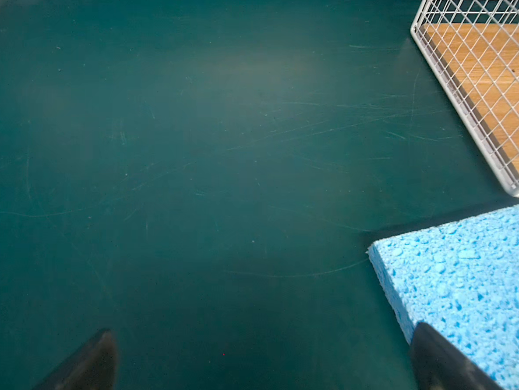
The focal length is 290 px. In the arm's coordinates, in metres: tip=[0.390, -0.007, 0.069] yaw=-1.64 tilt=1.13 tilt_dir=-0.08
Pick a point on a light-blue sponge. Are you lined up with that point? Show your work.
Light-blue sponge: at (507, 288)
Where the gripper would land if lowered straight down: (259, 350)
Error right in the image ≈ 0.126 m
Error up in the image ≈ 0.024 m
Image right, in the arm's axes = (cos(yaw), sin(yaw)) = (cos(-1.64), sin(-1.64)) = (-0.069, -0.998)
Image up, in the arm's axes = (-sin(yaw), cos(yaw)) = (0.998, -0.069)
Move = error right × image right + error up × image up = 0.126 × (-0.069, -0.998) + 0.024 × (0.998, -0.069) = (0.015, -0.127) m
New position = tip + move = (0.390, -0.007) + (0.015, -0.127) = (0.405, -0.134) m
Distance to move = √(0.015² + (-0.127)²) = 0.128 m
Lined up (within 0.02 m)? 0.128 ≥ 0.02, so no
